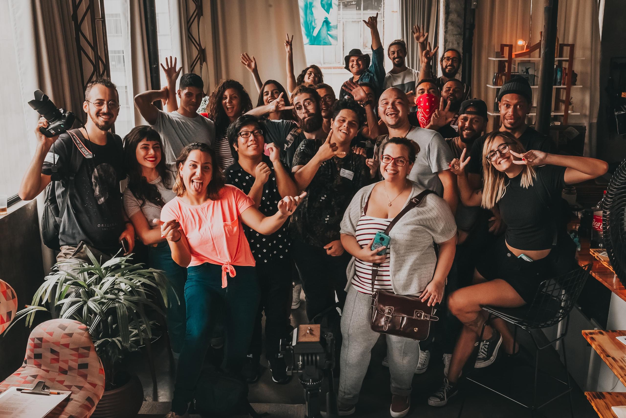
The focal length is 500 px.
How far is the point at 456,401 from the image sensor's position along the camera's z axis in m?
2.84

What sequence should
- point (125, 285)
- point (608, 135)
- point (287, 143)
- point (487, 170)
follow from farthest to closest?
point (608, 135), point (287, 143), point (487, 170), point (125, 285)

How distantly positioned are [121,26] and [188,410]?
364 cm

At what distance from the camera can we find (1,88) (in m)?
3.00

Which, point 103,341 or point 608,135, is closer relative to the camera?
point 103,341

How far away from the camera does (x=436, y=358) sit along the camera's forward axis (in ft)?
10.8

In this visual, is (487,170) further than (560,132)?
No

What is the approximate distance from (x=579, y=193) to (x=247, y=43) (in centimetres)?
595

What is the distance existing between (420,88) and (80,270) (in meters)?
2.59

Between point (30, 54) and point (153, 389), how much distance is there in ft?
6.86

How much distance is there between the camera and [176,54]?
678cm

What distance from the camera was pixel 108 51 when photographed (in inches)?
161

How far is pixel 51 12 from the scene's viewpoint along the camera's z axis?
3143 mm

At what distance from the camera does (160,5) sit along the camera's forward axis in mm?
6504

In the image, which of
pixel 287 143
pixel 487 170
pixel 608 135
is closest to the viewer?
pixel 487 170

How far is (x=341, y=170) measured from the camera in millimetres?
2846

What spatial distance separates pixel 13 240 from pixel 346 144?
6.38 ft

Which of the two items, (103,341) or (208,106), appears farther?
(208,106)

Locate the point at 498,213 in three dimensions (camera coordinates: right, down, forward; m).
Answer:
(1.09, 0.03, 2.96)

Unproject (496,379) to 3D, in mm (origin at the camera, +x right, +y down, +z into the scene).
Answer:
(1101, 1026, 3027)

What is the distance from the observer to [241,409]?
2.65 metres

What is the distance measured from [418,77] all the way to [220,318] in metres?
4.49

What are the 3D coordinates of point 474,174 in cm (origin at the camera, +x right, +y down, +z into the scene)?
(97, -21, 304)
